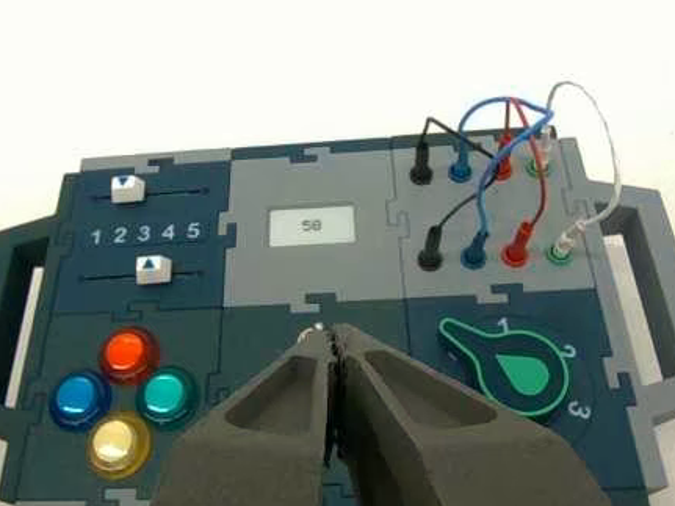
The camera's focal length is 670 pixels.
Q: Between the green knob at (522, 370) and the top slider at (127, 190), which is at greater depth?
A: top slider
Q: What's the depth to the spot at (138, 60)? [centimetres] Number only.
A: 57.6
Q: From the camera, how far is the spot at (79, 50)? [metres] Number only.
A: 0.587
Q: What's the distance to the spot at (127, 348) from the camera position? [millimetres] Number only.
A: 346
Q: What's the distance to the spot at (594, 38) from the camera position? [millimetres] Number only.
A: 549
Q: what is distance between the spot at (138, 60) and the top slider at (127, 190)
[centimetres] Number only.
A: 23.6
